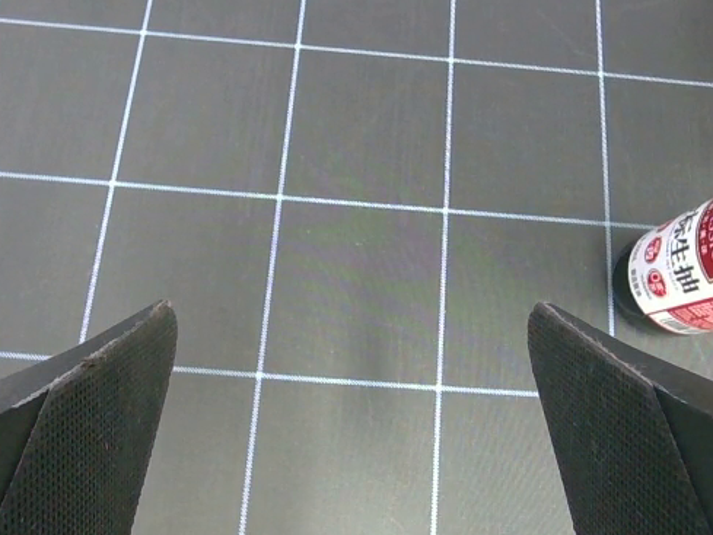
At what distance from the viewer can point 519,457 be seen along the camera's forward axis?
1.067 feet

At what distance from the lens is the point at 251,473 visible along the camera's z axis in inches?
12.52

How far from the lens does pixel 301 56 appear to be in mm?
377

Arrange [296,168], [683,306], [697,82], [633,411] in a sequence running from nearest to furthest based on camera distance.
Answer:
1. [633,411]
2. [683,306]
3. [296,168]
4. [697,82]

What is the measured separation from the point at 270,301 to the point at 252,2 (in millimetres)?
207

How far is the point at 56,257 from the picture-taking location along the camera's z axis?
34.1 centimetres

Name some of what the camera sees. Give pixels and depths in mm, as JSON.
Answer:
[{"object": "black gridded tabletop", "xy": [363, 114], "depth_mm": 369}]

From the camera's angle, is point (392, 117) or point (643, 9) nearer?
point (392, 117)

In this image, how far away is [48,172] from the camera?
35.2 centimetres

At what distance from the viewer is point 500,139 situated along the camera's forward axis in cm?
36.9

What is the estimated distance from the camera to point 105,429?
0.109 metres

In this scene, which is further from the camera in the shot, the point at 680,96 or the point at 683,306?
the point at 680,96

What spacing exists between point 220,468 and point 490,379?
0.160 meters

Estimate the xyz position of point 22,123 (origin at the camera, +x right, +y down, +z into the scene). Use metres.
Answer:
(-0.211, -0.091, 0.359)

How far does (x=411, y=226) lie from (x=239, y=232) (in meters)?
0.105

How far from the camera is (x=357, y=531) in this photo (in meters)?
0.313

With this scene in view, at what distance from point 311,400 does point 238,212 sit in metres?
0.121

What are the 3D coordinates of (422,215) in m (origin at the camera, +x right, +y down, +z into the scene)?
(0.041, -0.033, 0.355)
